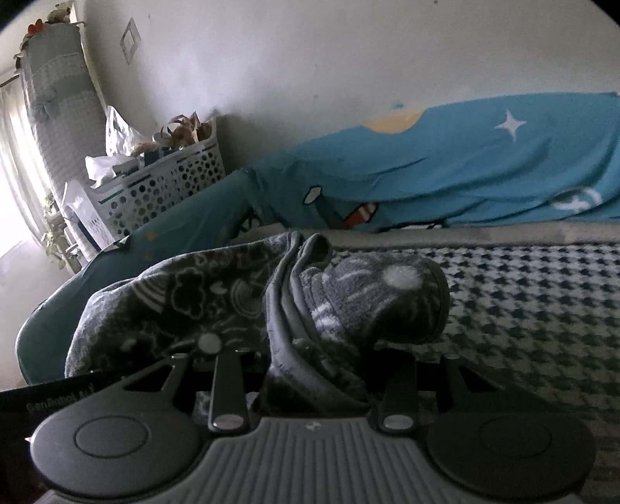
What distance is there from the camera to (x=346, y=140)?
0.448 meters

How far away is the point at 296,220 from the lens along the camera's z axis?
0.558m

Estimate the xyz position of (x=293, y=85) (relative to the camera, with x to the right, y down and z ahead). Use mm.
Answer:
(-41, -375, 513)

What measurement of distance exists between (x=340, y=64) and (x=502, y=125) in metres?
0.311

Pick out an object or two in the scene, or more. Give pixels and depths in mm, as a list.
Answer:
- houndstooth cover [523, 310]: 213 mm

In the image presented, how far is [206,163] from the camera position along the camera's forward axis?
65.7cm

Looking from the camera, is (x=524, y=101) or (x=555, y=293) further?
(x=524, y=101)

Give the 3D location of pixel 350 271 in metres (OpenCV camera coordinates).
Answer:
(0.016, 0.002, 0.119)

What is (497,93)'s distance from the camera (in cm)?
30.9

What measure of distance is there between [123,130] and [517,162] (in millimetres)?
828

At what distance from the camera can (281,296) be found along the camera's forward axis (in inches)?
5.13

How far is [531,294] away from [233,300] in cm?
27.0

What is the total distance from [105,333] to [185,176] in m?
0.558

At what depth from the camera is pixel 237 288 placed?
207 millimetres

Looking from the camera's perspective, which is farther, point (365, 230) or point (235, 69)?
point (235, 69)

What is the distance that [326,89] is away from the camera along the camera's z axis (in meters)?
0.481

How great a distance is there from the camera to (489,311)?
0.235m

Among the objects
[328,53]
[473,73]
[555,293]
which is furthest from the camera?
[328,53]
